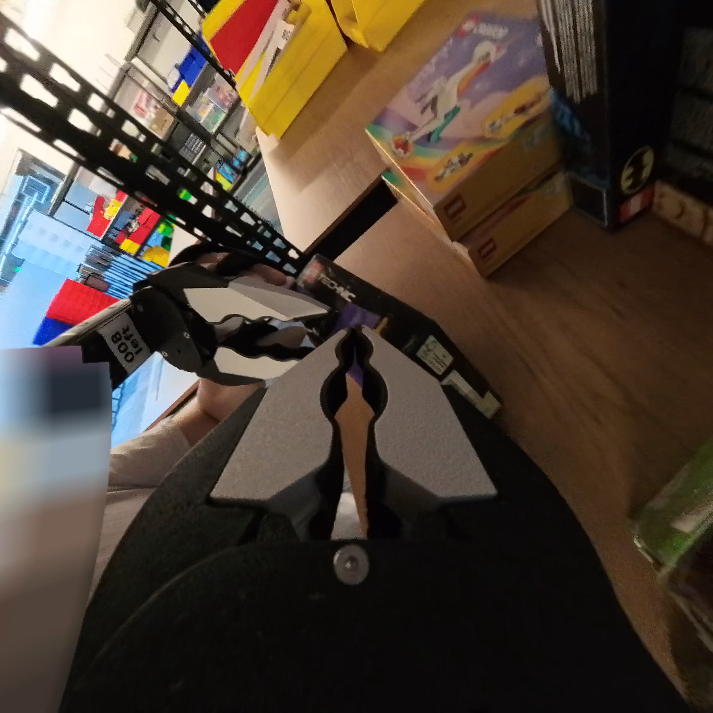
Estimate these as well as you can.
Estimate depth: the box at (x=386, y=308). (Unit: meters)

0.161 meters or so.

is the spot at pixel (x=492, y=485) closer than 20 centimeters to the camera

yes

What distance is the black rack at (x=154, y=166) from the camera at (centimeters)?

The camera is 31.2 centimeters from the black rack at (x=154, y=166).

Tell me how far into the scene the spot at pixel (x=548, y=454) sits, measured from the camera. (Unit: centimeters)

Looks like 21.0 centimeters.

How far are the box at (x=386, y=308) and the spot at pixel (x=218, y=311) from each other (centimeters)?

Roughly 11.5 centimeters in a straight line.

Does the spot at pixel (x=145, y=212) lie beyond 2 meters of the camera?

yes

